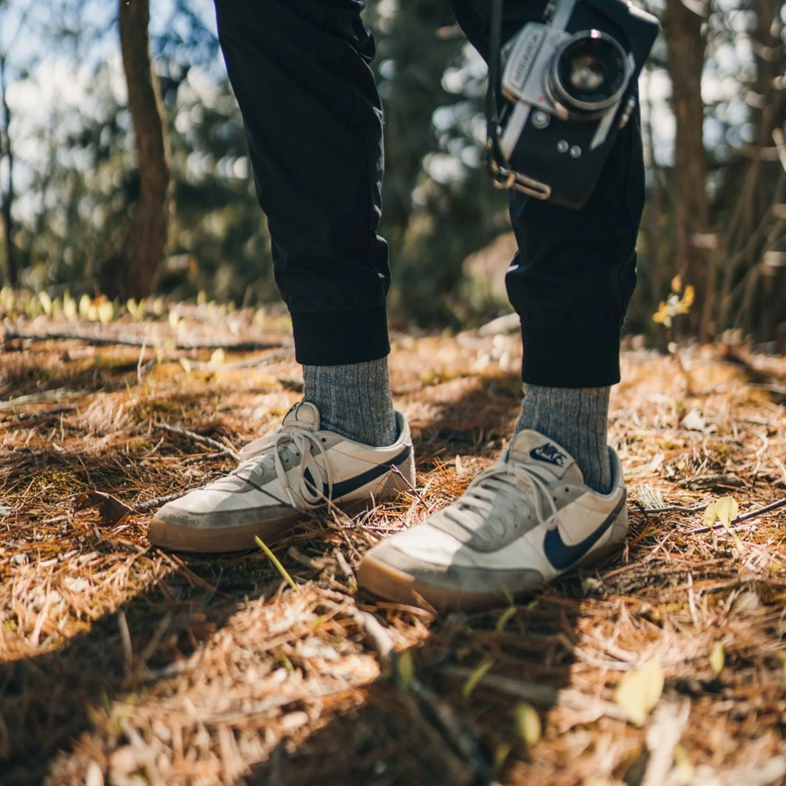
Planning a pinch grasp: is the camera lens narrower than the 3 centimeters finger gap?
no
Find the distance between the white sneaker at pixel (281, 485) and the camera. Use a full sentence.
Relative to the camera, the white sneaker at pixel (281, 485) sits at a depth of 82.4 centimeters.
